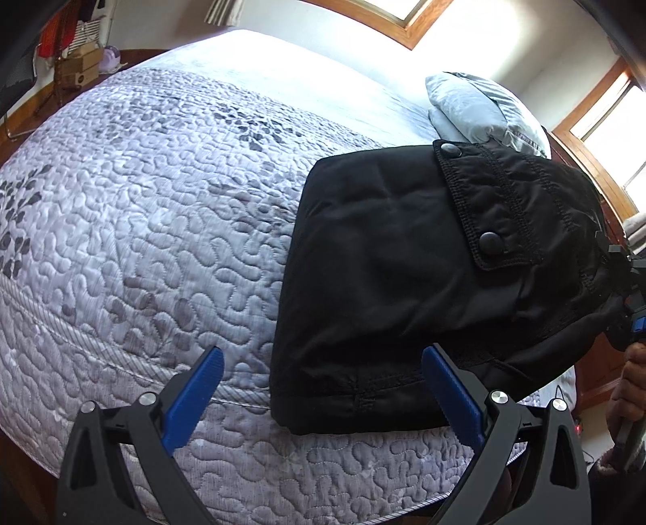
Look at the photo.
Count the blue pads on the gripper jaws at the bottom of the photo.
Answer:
There are two blue pads.
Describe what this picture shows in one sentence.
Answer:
A gripper with blue-padded jaws is in front of a bed with a grey patterned quilt, where a black garment with snap buttons lies folded near a pillow.
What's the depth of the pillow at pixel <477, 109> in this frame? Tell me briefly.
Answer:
It's about 748mm away.
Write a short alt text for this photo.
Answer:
Folded black garment on a quilted bed, seen from a gripper's camera.
